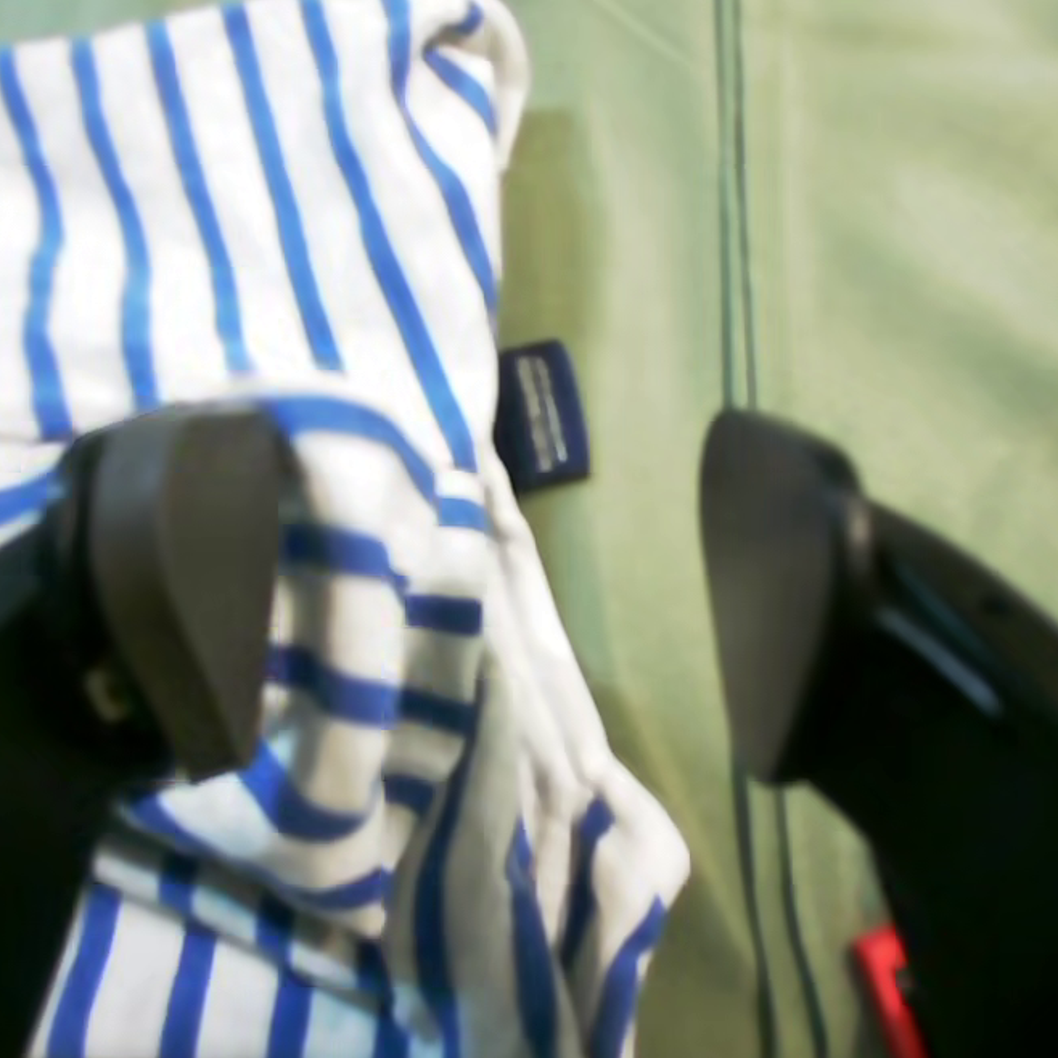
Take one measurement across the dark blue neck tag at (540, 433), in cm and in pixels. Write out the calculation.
Real span ≈ 3.2 cm
Opposite edges: (523, 345), (551, 486)
Span in pixels = √((551 − 523)² + (486 − 345)²) = 144 px
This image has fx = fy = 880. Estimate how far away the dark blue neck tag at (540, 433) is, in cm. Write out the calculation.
Depth = focal length × real span / span in pixels = 880 × 3.2 / 144 = 19.6 cm
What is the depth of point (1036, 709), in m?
0.062
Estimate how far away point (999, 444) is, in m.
0.186
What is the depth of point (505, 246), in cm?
20.0
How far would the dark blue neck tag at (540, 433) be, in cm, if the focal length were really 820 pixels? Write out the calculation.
Depth = focal length × real span / span in pixels = 820 × 3.2 / 144 = 18.2 cm
